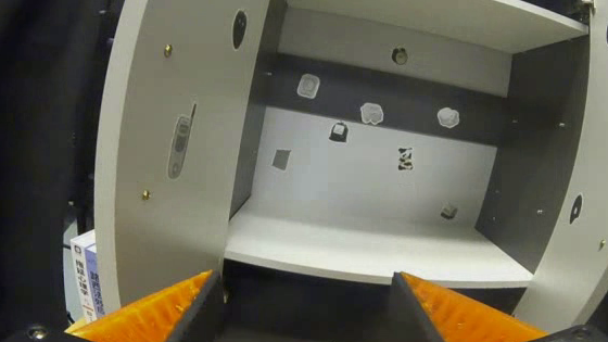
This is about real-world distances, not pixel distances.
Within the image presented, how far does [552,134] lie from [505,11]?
0.230 metres

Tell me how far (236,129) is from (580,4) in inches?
21.24

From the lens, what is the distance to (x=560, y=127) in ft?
1.386

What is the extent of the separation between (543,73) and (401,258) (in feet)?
1.428

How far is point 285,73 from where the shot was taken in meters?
0.649

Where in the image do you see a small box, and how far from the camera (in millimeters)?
(84, 274), 478 millimeters

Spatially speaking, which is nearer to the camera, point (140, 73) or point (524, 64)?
point (140, 73)

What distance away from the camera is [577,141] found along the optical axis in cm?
37.3

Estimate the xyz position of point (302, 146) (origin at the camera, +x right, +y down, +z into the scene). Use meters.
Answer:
(-0.003, -0.055, 0.679)

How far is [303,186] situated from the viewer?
69.7 cm

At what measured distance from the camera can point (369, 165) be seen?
2.208 feet

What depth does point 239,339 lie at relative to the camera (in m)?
0.480

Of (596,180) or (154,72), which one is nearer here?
(154,72)

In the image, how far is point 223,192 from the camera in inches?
14.71

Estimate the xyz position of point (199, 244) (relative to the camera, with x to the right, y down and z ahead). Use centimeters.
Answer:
(-10.1, 8.4, 32.2)

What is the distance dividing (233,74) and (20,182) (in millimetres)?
551

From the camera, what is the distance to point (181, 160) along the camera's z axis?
0.243 m

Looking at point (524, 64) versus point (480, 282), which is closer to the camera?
point (480, 282)
